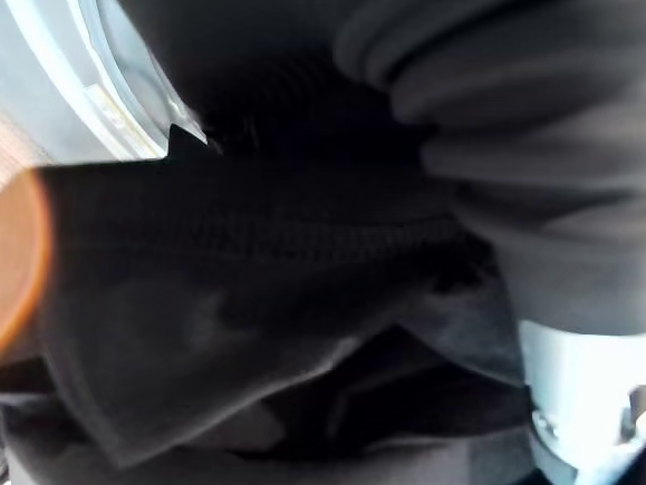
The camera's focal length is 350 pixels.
<question>Identify the one closer to the camera: the spot at pixel (x=402, y=115) or the spot at pixel (x=164, y=104).
[A] the spot at pixel (x=164, y=104)
[B] the spot at pixel (x=402, y=115)</question>
<answer>[B] the spot at pixel (x=402, y=115)</answer>
<question>Nearer to camera: the spot at pixel (x=80, y=477), or the spot at pixel (x=492, y=210)?
[A] the spot at pixel (x=492, y=210)
[B] the spot at pixel (x=80, y=477)</question>
<answer>[A] the spot at pixel (x=492, y=210)</answer>
<question>From the camera, how far is the spot at pixel (x=607, y=293)?
[A] 0.029 meters
[B] 0.058 meters</question>
<answer>[B] 0.058 meters</answer>
<question>Determine the distance from the spot at pixel (x=607, y=293) to the spot at pixel (x=402, y=115).
[A] 0.048 meters
[B] 0.094 meters
[C] 0.025 meters
[D] 0.013 meters</question>
<answer>[A] 0.048 meters</answer>
<question>Is the spot at pixel (x=441, y=135) in excess of 0.2 meters from the lens?
[A] No
[B] Yes</question>
<answer>[A] No</answer>
<question>Give an estimate of the distance between the spot at pixel (x=529, y=330) and the spot at pixel (x=492, y=210).
[A] 0.031 meters
[B] 0.295 meters
[C] 0.065 meters
[D] 0.139 meters</question>
<answer>[A] 0.031 meters</answer>
<question>What's the range from the camera to the spot at pixel (x=529, y=330)?
[A] 0.073 meters
[B] 0.121 meters</question>
<answer>[A] 0.073 meters</answer>
